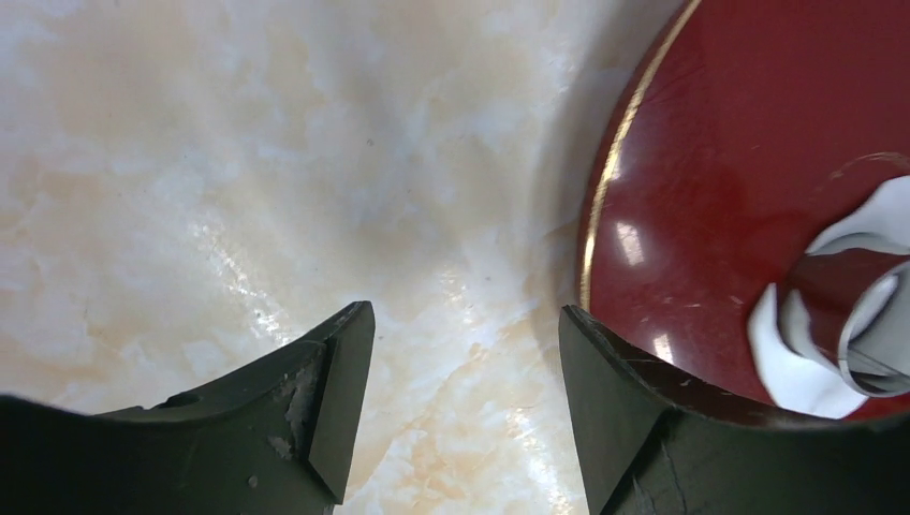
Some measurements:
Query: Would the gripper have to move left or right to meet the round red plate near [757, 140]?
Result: Right.
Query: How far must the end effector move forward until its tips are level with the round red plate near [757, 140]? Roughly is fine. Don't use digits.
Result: Three inches.
